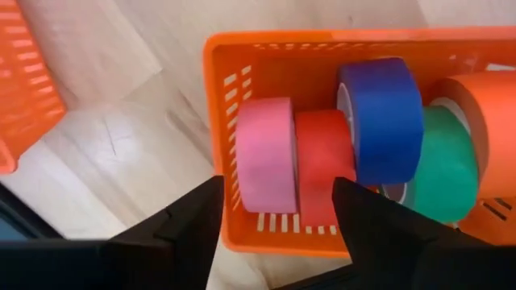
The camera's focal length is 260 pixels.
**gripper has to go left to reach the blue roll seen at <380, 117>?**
No.

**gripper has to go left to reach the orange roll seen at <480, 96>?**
No.

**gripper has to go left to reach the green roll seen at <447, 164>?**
No.

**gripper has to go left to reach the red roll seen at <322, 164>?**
No.

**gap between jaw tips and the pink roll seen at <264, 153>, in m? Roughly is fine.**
0.02

